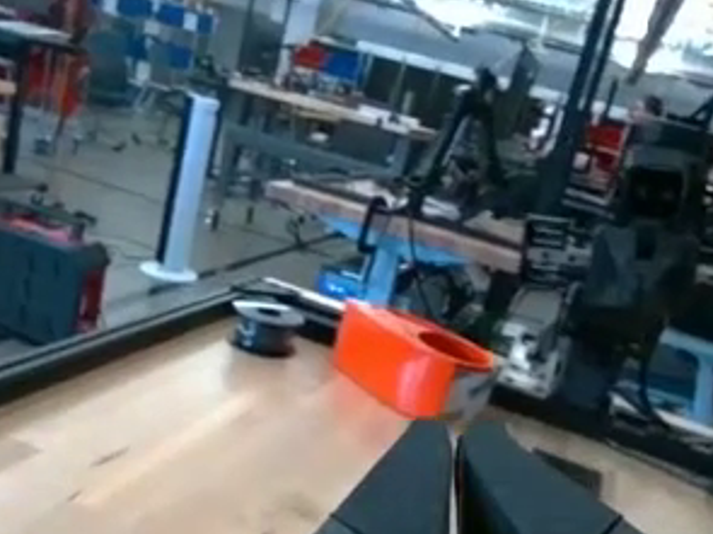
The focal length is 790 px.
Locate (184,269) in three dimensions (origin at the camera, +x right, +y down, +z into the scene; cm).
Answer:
(-83.9, 1.6, 388.8)

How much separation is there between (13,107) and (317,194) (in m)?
3.031

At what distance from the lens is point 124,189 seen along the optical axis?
4.927 m

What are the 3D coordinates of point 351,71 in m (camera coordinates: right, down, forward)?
(-0.024, -1.189, 4.879)

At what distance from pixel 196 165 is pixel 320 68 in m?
1.539

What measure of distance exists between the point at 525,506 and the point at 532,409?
69.7 cm

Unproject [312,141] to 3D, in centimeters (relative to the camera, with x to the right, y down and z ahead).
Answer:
(-24.3, -70.9, 453.3)

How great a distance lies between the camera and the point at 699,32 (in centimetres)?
442.4

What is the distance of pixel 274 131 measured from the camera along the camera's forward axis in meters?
4.591

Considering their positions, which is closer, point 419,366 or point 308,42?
point 419,366

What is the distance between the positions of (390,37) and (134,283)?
2299 mm

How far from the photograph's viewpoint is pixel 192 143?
11.984 feet

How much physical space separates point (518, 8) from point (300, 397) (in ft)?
14.659

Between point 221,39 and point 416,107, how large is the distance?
137.3 cm

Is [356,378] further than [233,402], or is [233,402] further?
[356,378]

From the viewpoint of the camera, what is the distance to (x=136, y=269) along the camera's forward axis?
3.887m

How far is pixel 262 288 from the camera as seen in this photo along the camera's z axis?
87.0cm

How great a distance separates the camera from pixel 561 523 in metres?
0.072

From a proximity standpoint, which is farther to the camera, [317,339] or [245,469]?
[317,339]

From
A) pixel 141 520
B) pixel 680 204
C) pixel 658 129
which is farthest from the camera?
pixel 658 129

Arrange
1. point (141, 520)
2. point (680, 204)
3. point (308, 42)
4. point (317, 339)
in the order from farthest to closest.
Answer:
point (308, 42) → point (317, 339) → point (680, 204) → point (141, 520)

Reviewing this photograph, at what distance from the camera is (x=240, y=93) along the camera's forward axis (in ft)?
15.014

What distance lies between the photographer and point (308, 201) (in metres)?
2.277
